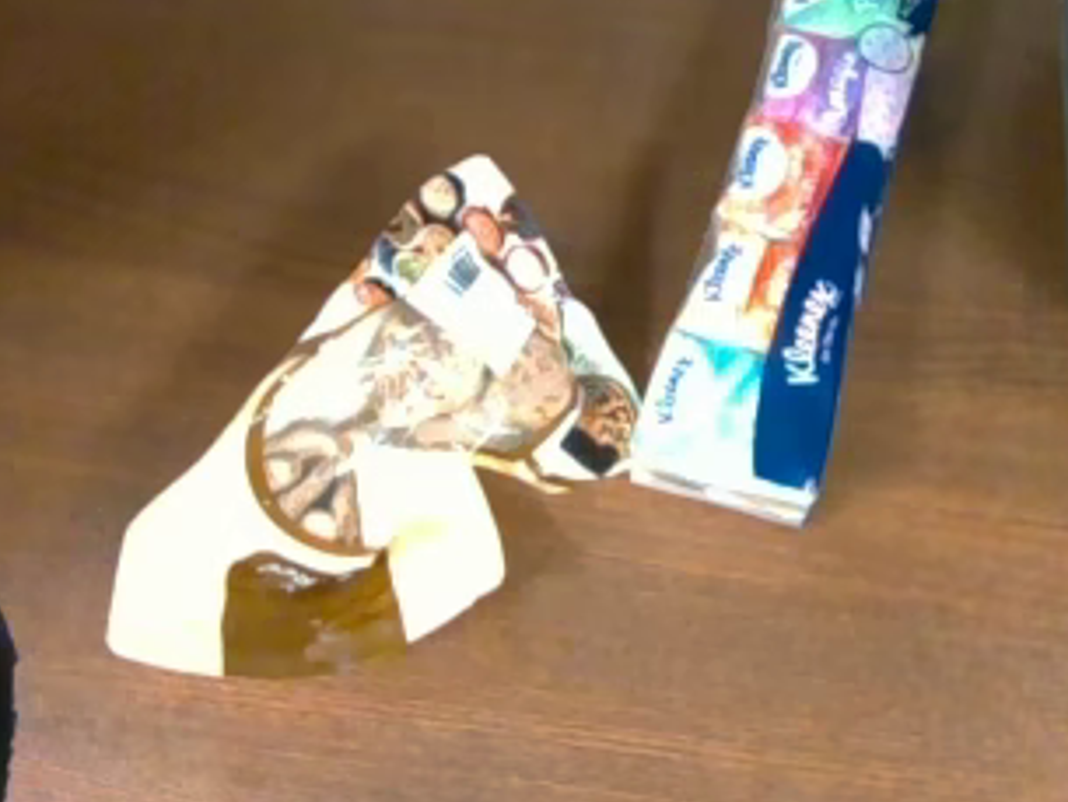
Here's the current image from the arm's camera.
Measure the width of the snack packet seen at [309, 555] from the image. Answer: 11.7cm.
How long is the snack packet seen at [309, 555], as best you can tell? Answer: 19.3cm.
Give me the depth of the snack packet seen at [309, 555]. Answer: 42.3cm.
